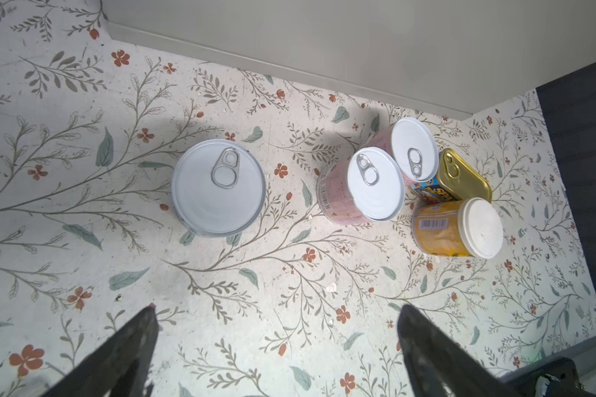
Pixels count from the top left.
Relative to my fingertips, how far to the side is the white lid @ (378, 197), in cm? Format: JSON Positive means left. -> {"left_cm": -10.9}
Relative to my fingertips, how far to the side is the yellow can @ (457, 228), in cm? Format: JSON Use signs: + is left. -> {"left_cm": -21.2}
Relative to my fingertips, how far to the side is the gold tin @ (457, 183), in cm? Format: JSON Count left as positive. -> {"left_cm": -24.3}
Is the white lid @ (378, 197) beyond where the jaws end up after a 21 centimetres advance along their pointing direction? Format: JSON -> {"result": false}
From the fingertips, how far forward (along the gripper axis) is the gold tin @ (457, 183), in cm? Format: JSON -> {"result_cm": 22.2}
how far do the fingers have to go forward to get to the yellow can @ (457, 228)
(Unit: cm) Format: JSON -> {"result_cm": 16.4}
